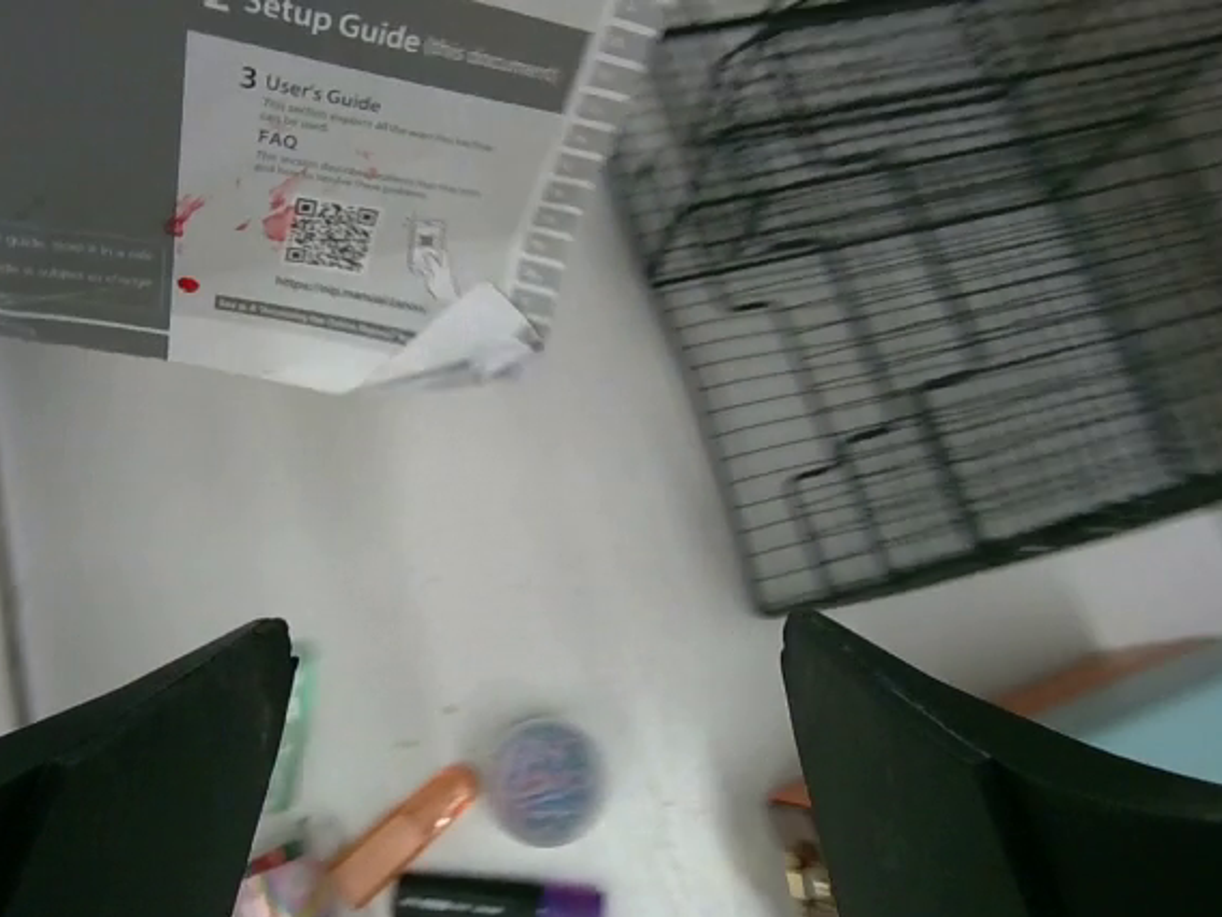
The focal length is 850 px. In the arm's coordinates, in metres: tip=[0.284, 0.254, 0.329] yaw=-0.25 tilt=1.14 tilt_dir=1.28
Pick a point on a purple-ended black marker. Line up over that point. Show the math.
Purple-ended black marker: at (500, 911)
Spot straight below the gripper: (505, 714)
Error right in the picture ~ -0.002 m
Error up in the picture ~ -0.096 m
Picture right, in the arm's axes = (cos(yaw), sin(yaw)) = (cos(-0.25), sin(-0.25)) = (0.969, -0.247)
Picture up, in the arm's axes = (-sin(yaw), cos(yaw)) = (0.247, 0.969)
Move = error right * picture right + error up * picture up = -0.002 * (0.969, -0.247) + (-0.096) * (0.247, 0.969) = (-0.026, -0.093) m
Target = tip + move = (0.284, 0.254) + (-0.026, -0.093) = (0.258, 0.161) m
Length of the move = sqrt((-0.026)**2 + (-0.093)**2) = 0.097 m
Lined up already (within 0.02 m)? 0.097 >= 0.02, so no
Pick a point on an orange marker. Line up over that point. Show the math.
Orange marker: at (407, 831)
Spot straight below the gripper: (505, 714)
Error right in the picture ~ -0.049 m
Error up in the picture ~ -0.057 m
Picture right, in the arm's axes = (cos(yaw), sin(yaw)) = (cos(-0.25), sin(-0.25)) = (0.969, -0.247)
Picture up, in the arm's axes = (-sin(yaw), cos(yaw)) = (0.247, 0.969)
Move = error right * picture right + error up * picture up = -0.049 * (0.969, -0.247) + (-0.057) * (0.247, 0.969) = (-0.062, -0.043) m
Target = tip + move = (0.284, 0.254) + (-0.062, -0.043) = (0.222, 0.211) m
Length of the move = sqrt((-0.062)**2 + (-0.043)**2) = 0.075 m
Lined up already (within 0.02 m)? 0.075 >= 0.02, so no
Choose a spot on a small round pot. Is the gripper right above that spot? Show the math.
Small round pot: at (545, 782)
Spot straight below the gripper: (505, 714)
Error right in the picture ~ 0.018 m
Error up in the picture ~ -0.034 m
Picture right, in the arm's axes = (cos(yaw), sin(yaw)) = (cos(-0.25), sin(-0.25)) = (0.969, -0.247)
Picture up, in the arm's axes = (-sin(yaw), cos(yaw)) = (0.247, 0.969)
Move = error right * picture right + error up * picture up = 0.018 * (0.969, -0.247) + (-0.034) * (0.247, 0.969) = (0.009, -0.037) m
Target = tip + move = (0.284, 0.254) + (0.009, -0.037) = (0.293, 0.217) m
Length of the move = sqrt(0.009**2 + (-0.037)**2) = 0.038 m
Lined up (within 0.02 m)? 0.038 >= 0.02, so no
